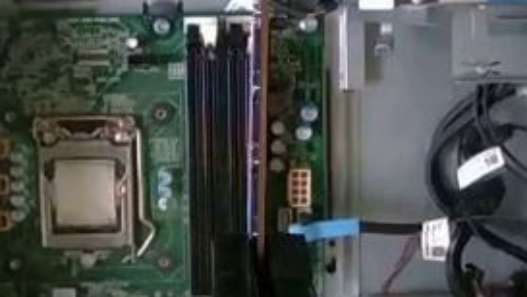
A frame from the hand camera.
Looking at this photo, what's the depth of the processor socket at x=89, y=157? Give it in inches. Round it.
15 inches or so.

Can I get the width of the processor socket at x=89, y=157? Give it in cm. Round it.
Looks like 5 centimeters.

